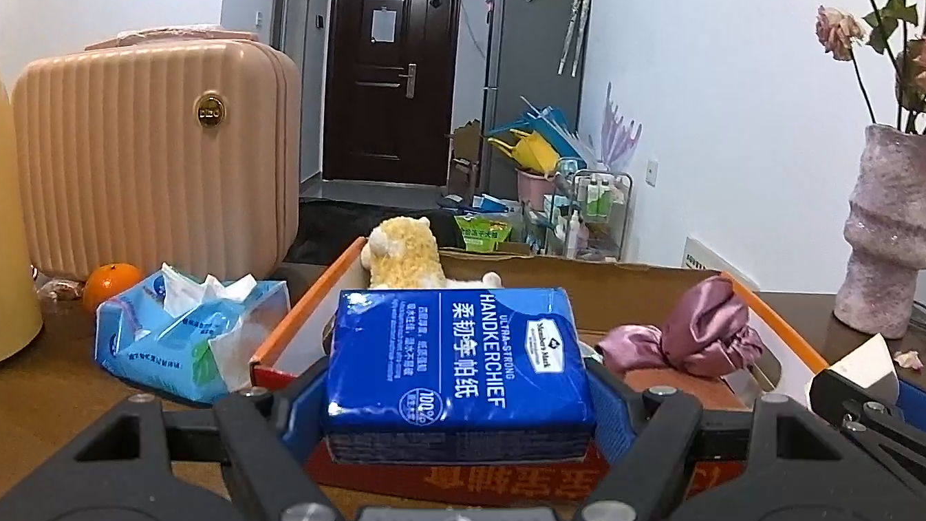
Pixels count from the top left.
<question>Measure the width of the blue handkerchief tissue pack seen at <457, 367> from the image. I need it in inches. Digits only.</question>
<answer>2.7</answer>
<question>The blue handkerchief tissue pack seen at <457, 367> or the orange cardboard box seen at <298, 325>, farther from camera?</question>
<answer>orange cardboard box</answer>
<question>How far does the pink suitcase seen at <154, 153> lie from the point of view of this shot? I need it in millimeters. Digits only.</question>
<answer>379</answer>
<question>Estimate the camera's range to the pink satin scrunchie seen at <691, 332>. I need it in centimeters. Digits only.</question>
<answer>30.1</answer>
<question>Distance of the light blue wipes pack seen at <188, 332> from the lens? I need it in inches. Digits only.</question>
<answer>11.7</answer>
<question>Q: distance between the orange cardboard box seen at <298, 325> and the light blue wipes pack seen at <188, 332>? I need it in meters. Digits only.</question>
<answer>0.088</answer>
